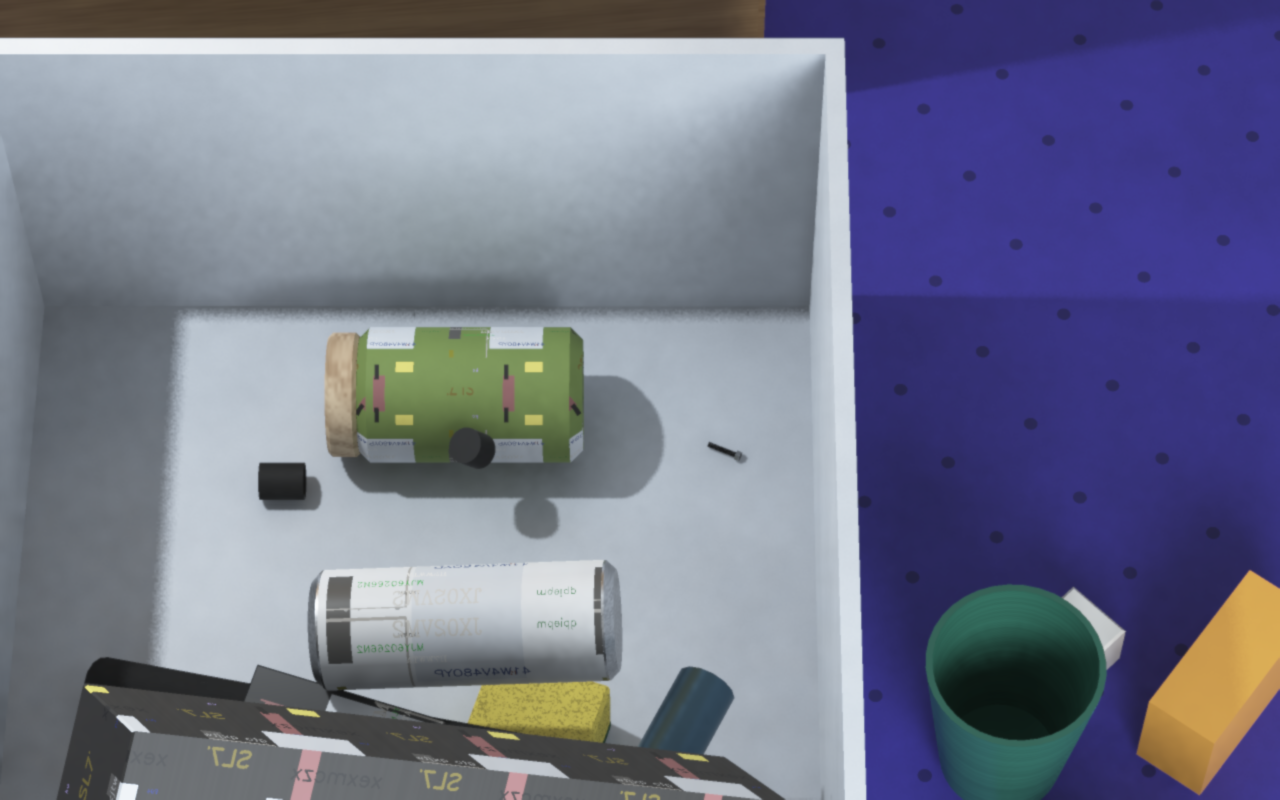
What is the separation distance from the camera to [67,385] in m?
1.958

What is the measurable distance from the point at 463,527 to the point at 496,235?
5.62 inches

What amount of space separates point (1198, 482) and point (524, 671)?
39.1 cm

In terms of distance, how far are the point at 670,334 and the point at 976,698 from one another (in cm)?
25.1

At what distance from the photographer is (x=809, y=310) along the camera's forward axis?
1979mm

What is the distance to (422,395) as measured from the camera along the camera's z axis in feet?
6.181

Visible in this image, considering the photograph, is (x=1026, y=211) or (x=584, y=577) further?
(x=1026, y=211)

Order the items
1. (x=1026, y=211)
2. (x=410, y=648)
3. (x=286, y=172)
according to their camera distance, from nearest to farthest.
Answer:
(x=410, y=648) → (x=286, y=172) → (x=1026, y=211)

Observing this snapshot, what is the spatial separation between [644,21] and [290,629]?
351mm

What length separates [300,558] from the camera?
1.909m

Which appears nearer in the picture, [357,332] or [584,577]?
[584,577]

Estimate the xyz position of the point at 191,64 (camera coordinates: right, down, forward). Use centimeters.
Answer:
(-20.4, -15.3, 180.1)

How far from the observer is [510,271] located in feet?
6.407

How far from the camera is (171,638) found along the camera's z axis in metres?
1.887

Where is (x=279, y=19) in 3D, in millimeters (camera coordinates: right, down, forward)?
(-176, -186, 1936)

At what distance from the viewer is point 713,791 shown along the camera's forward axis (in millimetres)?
1593

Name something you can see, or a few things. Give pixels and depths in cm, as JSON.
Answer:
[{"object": "block", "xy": [1216, 687], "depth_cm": 181.3}, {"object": "can", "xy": [465, 625], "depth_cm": 171.8}]

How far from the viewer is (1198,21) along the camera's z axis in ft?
6.797
